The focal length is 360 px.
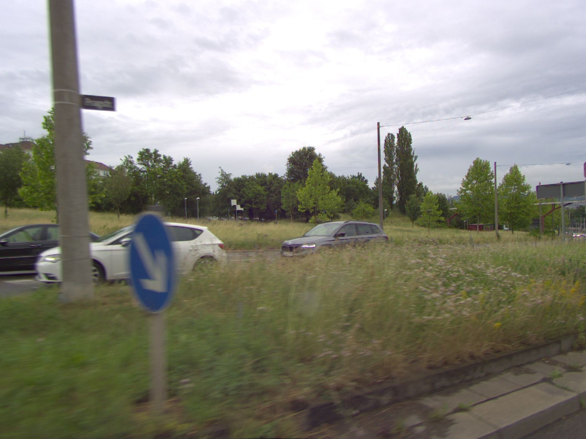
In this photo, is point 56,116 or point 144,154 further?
point 144,154

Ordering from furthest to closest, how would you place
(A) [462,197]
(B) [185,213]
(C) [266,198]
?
(C) [266,198], (B) [185,213], (A) [462,197]

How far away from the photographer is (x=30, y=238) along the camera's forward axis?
10.2m

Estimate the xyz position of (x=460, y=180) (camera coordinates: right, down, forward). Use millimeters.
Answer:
(26453, -5975, 58250)

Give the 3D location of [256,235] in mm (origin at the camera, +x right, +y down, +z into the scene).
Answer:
(-2802, 1141, 27493)

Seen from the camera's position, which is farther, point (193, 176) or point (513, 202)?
point (513, 202)

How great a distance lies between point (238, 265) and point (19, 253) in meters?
6.86

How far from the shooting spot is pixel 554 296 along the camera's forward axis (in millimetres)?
4860

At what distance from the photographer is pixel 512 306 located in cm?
390

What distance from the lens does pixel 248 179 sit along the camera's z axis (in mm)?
76992

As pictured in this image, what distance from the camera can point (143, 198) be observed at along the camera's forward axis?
61224 millimetres

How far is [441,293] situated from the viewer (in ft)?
14.6

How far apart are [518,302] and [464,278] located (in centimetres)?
144

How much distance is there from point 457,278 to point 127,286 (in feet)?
17.9

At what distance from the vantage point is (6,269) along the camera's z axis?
9001 millimetres

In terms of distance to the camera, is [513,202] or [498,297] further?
[513,202]

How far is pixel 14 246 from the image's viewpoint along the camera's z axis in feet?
29.9

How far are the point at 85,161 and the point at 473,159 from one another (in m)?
54.4

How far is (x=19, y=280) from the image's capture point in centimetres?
900

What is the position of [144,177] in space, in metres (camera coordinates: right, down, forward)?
(-25.62, -6.99, 61.26)

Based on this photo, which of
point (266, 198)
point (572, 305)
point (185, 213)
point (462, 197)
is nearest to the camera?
point (572, 305)

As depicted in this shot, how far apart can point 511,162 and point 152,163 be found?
66.6 m

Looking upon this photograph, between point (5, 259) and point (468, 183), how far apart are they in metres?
61.3
